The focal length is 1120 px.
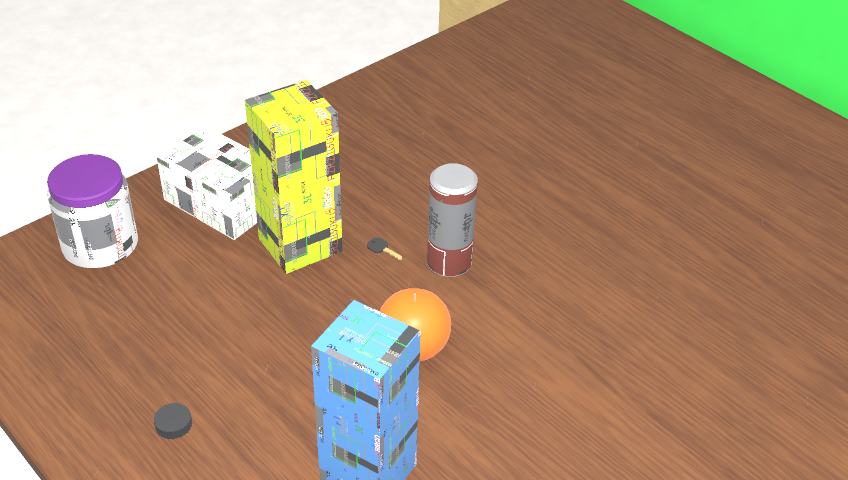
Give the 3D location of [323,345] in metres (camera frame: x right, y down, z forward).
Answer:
(-0.087, 0.091, 0.965)

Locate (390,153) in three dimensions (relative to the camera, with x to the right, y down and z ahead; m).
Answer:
(-0.044, -0.115, 1.481)

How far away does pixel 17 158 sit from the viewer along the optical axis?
289.7 centimetres

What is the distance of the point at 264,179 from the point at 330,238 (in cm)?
11.4

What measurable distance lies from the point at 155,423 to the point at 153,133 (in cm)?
197.0

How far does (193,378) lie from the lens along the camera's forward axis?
118.9cm

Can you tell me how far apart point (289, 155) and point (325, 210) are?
0.104 meters

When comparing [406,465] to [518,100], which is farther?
[518,100]

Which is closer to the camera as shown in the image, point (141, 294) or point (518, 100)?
point (141, 294)

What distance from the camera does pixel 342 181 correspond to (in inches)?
56.54

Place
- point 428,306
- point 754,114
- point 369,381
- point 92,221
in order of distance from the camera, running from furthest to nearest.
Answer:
point 754,114 → point 92,221 → point 428,306 → point 369,381

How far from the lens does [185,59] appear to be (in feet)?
10.665

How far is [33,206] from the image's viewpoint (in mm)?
2760

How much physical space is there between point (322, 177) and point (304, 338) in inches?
7.08

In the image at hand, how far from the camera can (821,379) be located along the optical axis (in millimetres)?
1209

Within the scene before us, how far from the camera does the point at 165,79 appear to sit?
124.96 inches

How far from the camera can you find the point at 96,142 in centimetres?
295.4
